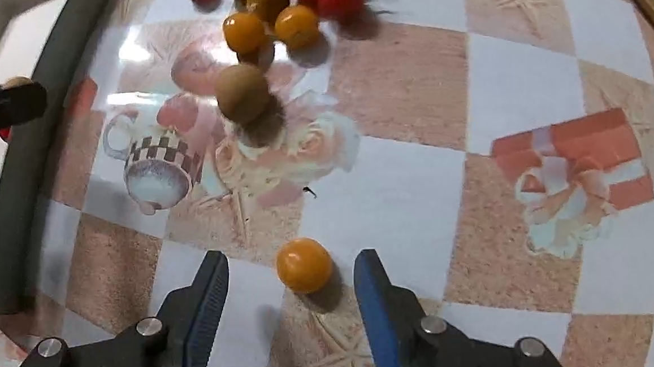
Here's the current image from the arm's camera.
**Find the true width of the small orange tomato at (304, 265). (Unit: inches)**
0.8

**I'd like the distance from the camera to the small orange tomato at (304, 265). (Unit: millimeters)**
126

